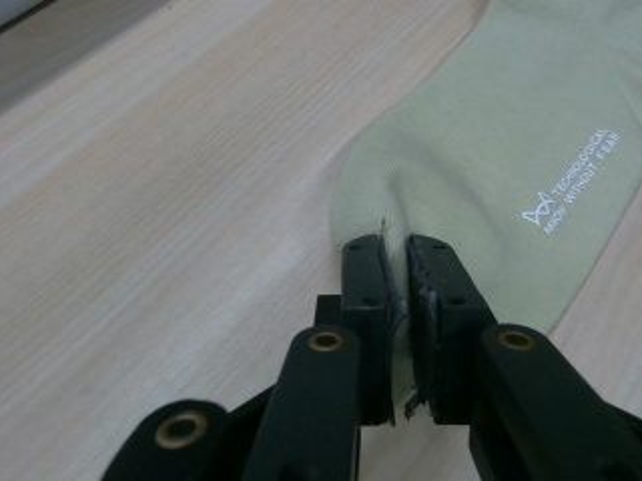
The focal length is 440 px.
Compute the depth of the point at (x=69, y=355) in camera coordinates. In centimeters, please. approx. 12.1 centimeters
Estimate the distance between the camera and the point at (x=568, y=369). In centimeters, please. approx. 5.8 centimeters
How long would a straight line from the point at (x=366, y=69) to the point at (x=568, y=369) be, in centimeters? approx. 13.2 centimeters
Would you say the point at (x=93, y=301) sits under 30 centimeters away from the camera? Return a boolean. true
